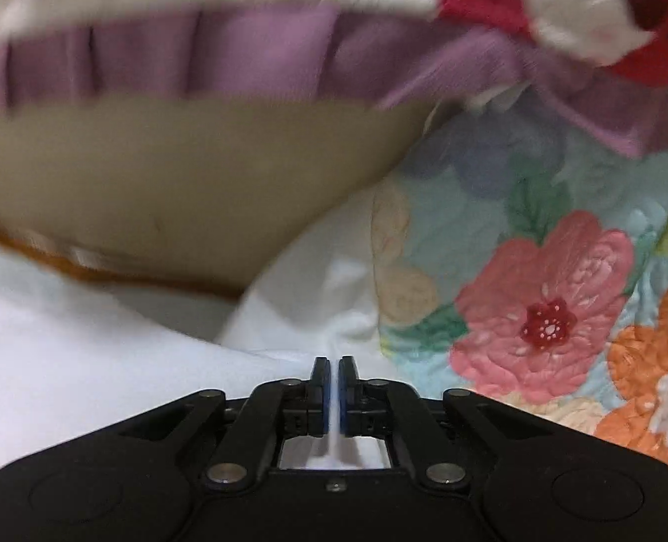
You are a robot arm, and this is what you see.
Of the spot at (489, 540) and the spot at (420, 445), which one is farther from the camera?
spot at (420, 445)
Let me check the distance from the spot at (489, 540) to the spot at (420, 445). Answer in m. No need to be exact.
0.03
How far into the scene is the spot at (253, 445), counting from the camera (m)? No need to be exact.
0.07
